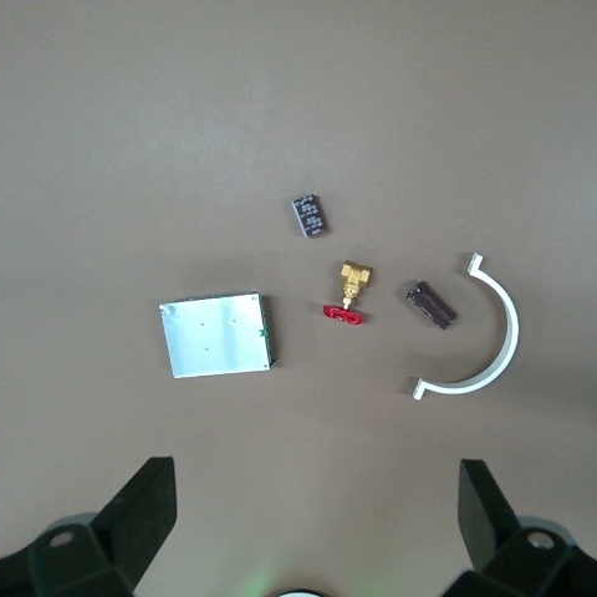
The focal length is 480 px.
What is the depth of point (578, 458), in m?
0.64
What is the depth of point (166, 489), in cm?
14.4
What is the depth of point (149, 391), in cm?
66.9
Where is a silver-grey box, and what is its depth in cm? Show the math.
Pixel: (217, 335)
Endpoints: (167, 340), (267, 330)
Size in the image = sqrt((267 - 167)^2 + (340 - 330)^2) = 100 px
Actual size ≈ 13.3 cm
Distance = focal length * actual size / size in the image = 480 * 13.3 / 100 = 63.8 cm
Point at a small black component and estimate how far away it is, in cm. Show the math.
Pixel: (422, 295)
Endpoints: (413, 286), (450, 323)
Size in the image = sqrt((450 - 413)^2 + (323 - 286)^2) = 52 px
Actual size ≈ 6.4 cm
Distance = focal length * actual size / size in the image = 480 * 6.4 / 52 = 59.1 cm
